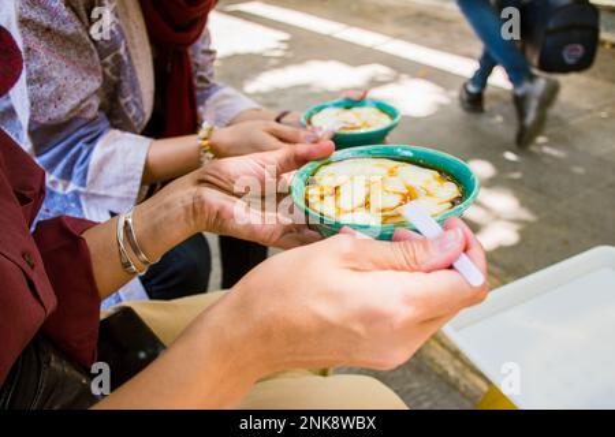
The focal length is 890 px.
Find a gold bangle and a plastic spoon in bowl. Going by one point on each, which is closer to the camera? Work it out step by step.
Gold bangle: at (123, 251), depth ~ 70.1 cm
Plastic spoon in bowl: at (436, 231), depth ~ 55.5 cm
Comparison: 55.5 < 70.1
Closer: plastic spoon in bowl
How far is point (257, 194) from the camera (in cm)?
74.0
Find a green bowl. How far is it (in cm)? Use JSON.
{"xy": [397, 154], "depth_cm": 69.5}
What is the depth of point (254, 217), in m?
0.71
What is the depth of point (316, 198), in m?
0.65
